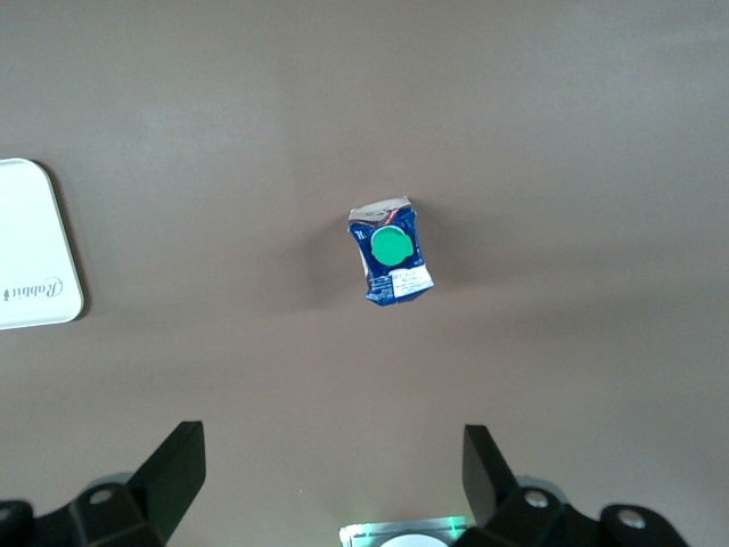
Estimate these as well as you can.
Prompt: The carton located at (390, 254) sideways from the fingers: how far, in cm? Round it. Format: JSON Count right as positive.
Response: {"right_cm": 3}

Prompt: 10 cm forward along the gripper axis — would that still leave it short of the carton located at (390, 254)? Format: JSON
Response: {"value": true}

